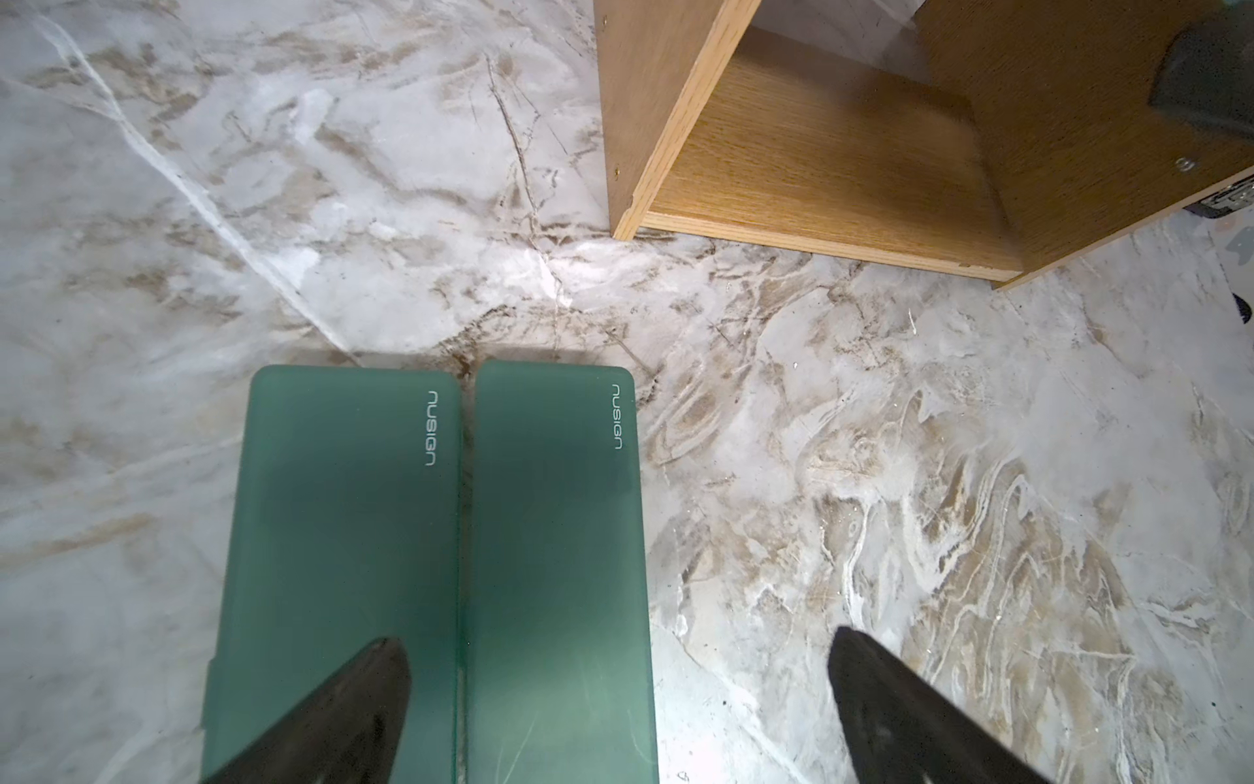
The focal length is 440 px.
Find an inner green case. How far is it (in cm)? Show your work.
Location: (559, 673)
Edge pixels: (469, 574), (644, 572)
Apparent size = √((644 - 469)² + (574 - 572)²) = 175 px
True size ≈ 6.6 cm
Distance from the camera = focal length · true size / apparent size = 440 · 6.6 / 175 = 16.6 cm
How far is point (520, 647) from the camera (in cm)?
15.6
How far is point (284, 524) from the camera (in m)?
0.14
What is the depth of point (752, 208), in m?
0.25
